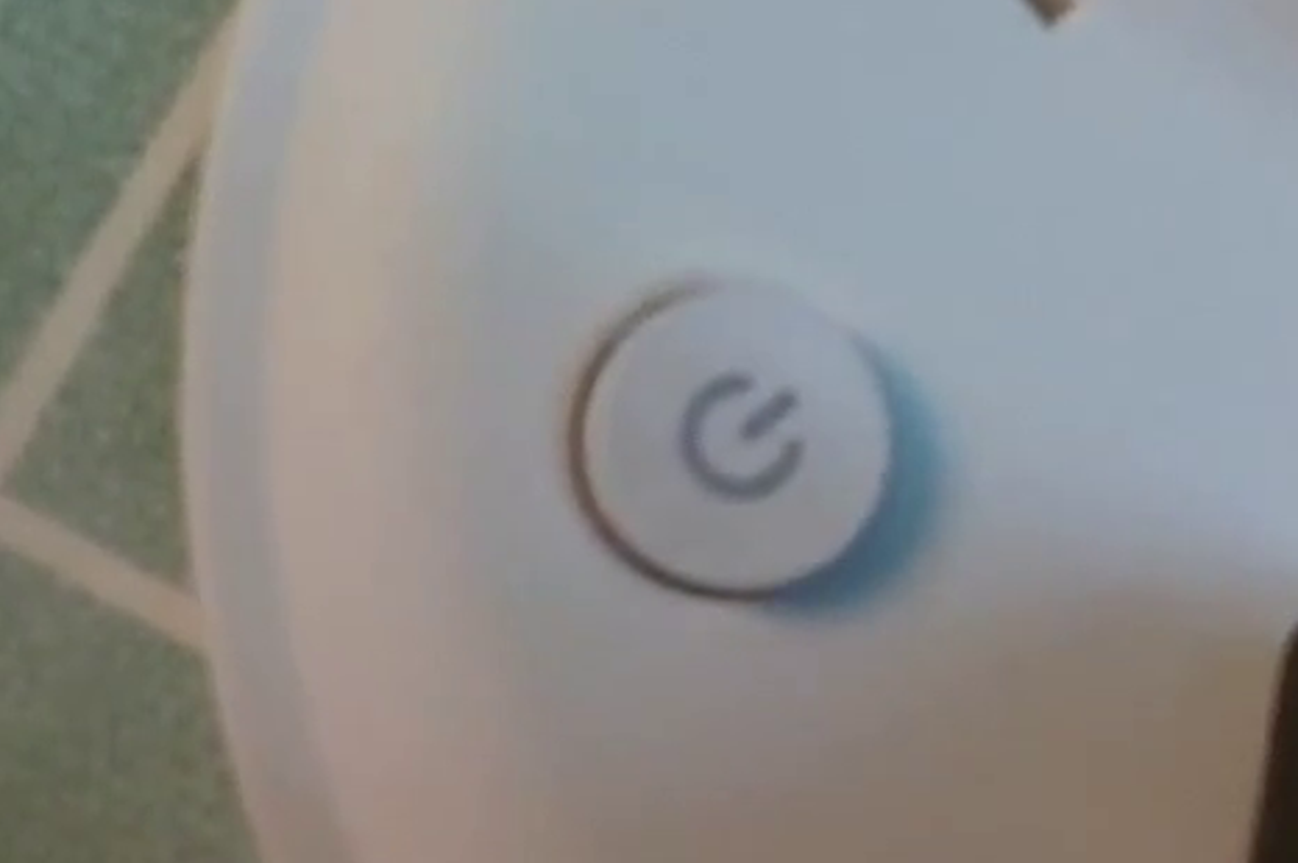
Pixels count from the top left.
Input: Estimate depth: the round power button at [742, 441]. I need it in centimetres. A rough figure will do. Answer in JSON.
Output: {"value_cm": 12}
